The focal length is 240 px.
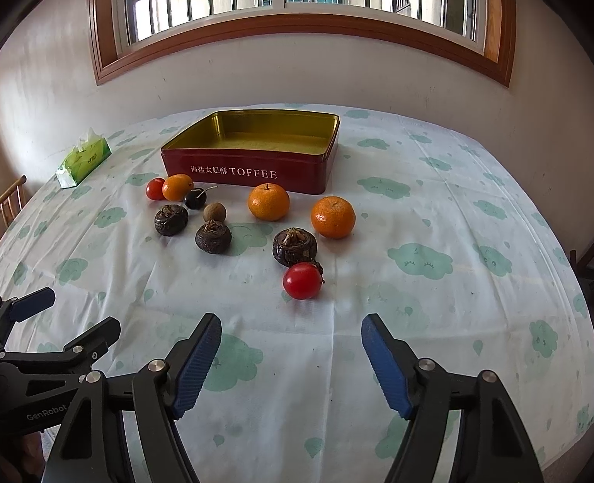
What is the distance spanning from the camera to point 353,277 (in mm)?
197

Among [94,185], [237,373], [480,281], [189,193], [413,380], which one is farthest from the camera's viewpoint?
[94,185]

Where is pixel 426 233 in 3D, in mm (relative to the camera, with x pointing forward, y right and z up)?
(235, 143, 10)

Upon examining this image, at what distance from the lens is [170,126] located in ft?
1.68

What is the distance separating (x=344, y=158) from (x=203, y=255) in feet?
0.82

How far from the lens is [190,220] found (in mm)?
248

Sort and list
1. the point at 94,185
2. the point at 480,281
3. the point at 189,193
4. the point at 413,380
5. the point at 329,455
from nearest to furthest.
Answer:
the point at 413,380 < the point at 329,455 < the point at 480,281 < the point at 189,193 < the point at 94,185

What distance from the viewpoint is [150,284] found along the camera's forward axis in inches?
7.40

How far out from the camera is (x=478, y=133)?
0.59 metres

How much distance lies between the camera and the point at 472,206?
277 millimetres

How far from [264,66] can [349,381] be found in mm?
778

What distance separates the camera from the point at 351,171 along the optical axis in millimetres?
317

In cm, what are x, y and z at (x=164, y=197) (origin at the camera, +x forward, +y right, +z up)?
(27.8, -17.4, 6.1)

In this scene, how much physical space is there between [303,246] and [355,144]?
0.27 metres

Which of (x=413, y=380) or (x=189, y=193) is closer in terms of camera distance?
(x=413, y=380)

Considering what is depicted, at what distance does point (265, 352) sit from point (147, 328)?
102 millimetres

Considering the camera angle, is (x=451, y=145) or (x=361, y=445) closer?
(x=361, y=445)

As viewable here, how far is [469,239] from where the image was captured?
23.1cm

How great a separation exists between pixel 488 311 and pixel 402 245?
0.12 meters

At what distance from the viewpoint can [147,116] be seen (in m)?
0.70

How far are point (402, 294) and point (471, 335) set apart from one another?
77 millimetres

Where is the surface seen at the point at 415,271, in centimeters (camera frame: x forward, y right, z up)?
(20.0, 11.0, -2.7)
